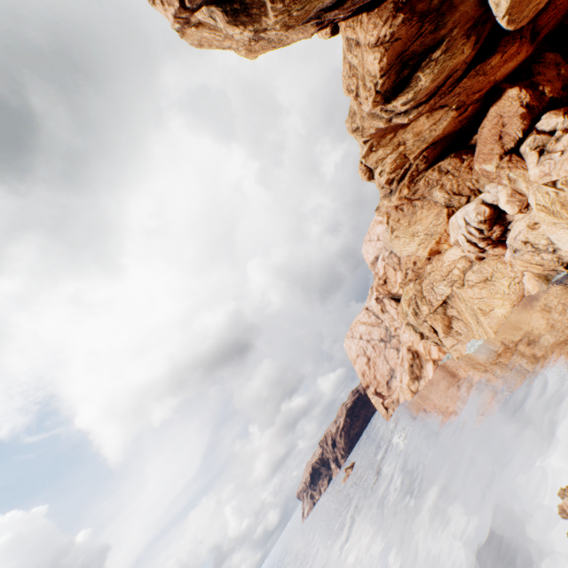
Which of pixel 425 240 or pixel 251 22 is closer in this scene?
pixel 251 22

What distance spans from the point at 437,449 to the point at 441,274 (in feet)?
105

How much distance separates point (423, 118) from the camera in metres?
37.6

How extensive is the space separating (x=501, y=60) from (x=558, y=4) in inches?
261

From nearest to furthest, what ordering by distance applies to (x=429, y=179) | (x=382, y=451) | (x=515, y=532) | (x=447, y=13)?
(x=515, y=532)
(x=447, y=13)
(x=429, y=179)
(x=382, y=451)

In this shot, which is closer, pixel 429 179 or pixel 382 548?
pixel 382 548

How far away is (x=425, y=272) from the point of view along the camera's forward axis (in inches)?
2394

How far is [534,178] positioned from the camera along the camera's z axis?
30.5m

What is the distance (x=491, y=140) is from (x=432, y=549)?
143 feet

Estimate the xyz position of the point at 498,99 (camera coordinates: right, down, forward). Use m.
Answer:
(26.34, -22.63, 34.91)

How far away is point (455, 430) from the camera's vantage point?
3569 centimetres

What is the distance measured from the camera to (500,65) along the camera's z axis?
30.1 m

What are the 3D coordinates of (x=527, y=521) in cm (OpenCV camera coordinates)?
(1489, 1451, 1736)

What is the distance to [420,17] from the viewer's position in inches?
912

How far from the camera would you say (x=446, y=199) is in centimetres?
4819

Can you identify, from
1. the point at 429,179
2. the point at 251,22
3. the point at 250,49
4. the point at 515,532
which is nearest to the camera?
the point at 251,22

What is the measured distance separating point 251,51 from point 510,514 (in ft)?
148

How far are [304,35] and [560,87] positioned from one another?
99.1ft

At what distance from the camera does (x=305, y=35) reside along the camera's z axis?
2480 cm

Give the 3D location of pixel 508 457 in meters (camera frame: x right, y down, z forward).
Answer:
(17.94, 13.83, 22.64)

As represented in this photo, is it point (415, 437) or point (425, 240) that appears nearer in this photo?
point (415, 437)

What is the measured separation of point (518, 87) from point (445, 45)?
15436 mm

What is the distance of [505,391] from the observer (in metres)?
29.5
